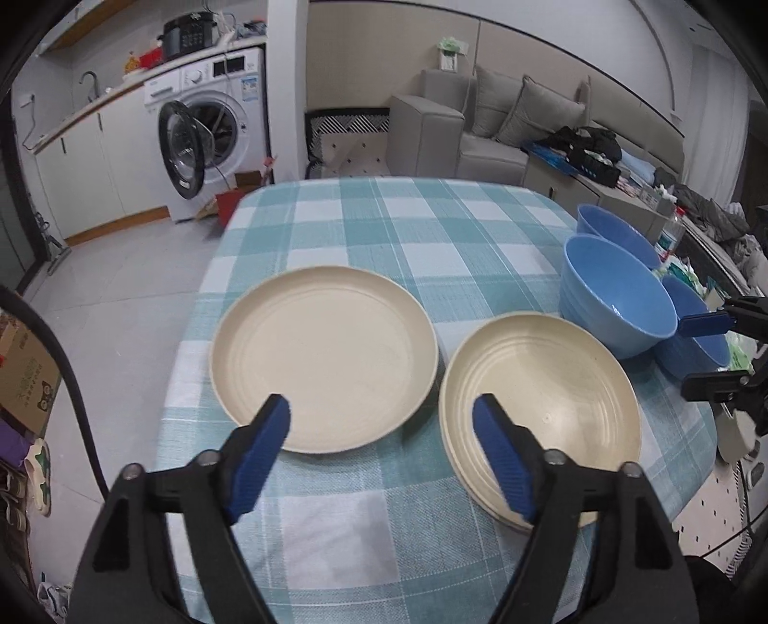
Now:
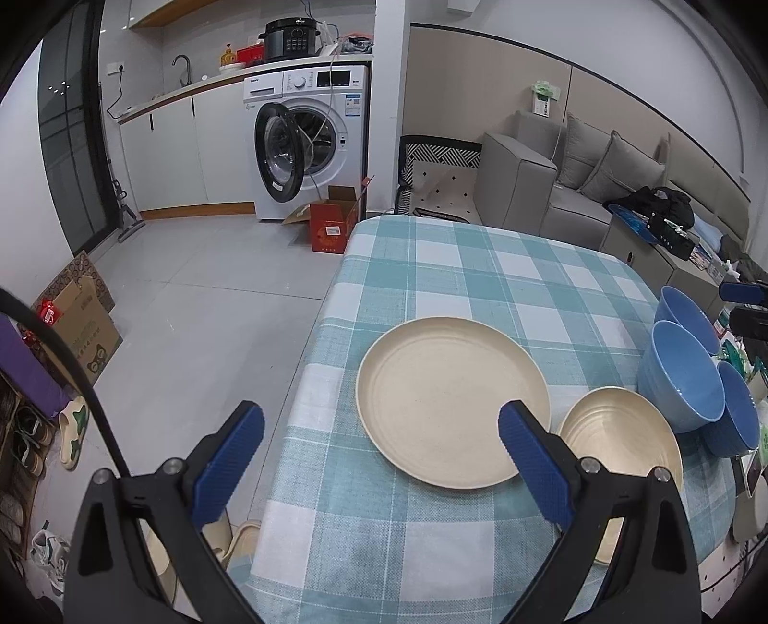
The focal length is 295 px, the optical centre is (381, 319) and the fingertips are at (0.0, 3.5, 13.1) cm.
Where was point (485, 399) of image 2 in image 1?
[358, 345]
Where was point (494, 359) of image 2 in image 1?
[369, 302]
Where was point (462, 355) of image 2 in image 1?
[332, 304]
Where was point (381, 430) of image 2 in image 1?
[243, 399]
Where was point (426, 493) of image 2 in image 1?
[293, 464]
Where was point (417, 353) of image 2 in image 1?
[282, 311]
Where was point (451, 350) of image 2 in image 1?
[320, 301]
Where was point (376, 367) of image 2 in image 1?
[236, 333]
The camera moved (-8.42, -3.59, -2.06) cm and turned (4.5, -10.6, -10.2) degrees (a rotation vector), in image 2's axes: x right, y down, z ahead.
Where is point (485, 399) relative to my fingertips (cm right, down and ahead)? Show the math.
In image 1: (358, 345)
Lens distortion: too large to triangulate
Estimated depth ≈ 28.5 cm
Right of the camera ≈ 10.7 cm
Down from the camera ≈ 8.3 cm
From the fingertips = (right, down, depth) - fingertips = (10.7, 8.3, 28.5) - (0.0, 3.5, 13.1) = (10.7, 4.8, 15.4) cm
If I closed now, would that point be between the fingertips? no
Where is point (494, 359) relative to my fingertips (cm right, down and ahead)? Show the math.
In image 1: (369, 302)
Lens distortion: too large to triangulate
Estimated depth ≈ 31.5 cm
Right of the camera ≈ 12.7 cm
Down from the camera ≈ 4.6 cm
From the fingertips = (right, down, depth) - fingertips = (12.7, 4.6, 31.5) - (0.0, 3.5, 13.1) = (12.7, 1.1, 18.4) cm
If I closed now, would that point be between the fingertips? no
